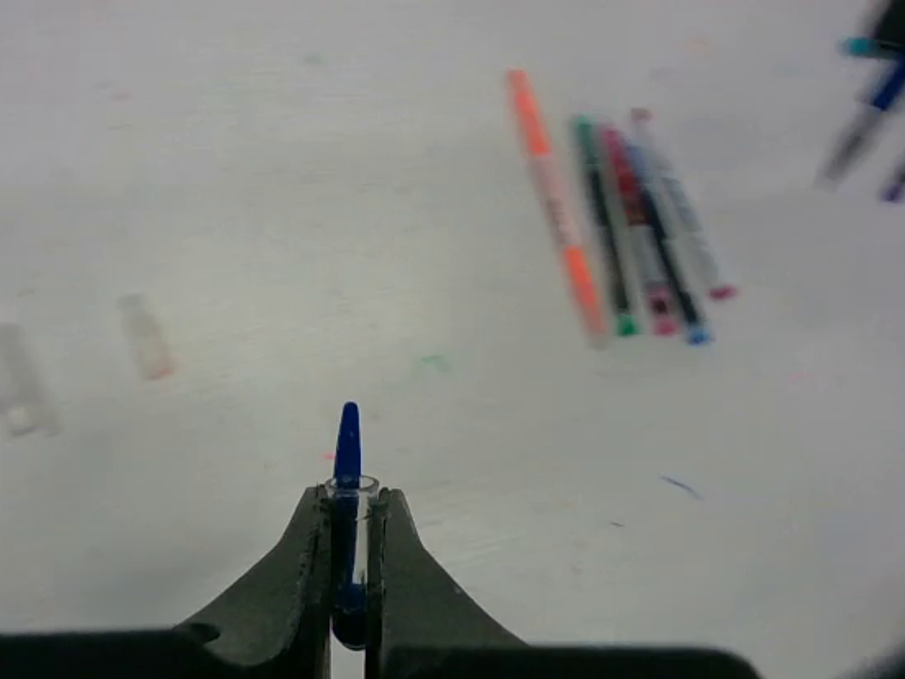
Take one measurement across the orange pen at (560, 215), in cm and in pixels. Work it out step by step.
Real span ≈ 14.8 cm
Edges: (513, 71), (601, 336)
Apparent span = sqrt((601 - 513)^2 + (336 - 71)^2) = 279 px
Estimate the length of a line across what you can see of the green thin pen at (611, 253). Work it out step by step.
Real span ≈ 12.3 cm
Edges: (580, 116), (630, 335)
Apparent span = sqrt((630 - 580)^2 + (335 - 116)^2) = 225 px
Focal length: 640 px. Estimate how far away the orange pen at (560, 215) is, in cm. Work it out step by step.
Distance from the camera = focal length * real span / apparent span = 640 * 14.8 / 279 = 33.9 cm
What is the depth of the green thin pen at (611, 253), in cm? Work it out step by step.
Distance from the camera = focal length * real span / apparent span = 640 * 12.3 / 225 = 35.0 cm
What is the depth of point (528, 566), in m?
0.31
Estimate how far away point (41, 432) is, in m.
0.24
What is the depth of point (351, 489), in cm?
13.6
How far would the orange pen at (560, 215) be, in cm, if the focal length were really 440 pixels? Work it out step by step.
Distance from the camera = focal length * real span / apparent span = 440 * 14.8 / 279 = 23.3 cm
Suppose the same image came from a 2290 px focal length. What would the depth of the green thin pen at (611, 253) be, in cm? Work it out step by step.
Distance from the camera = focal length * real span / apparent span = 2290 * 12.3 / 225 = 125.2 cm
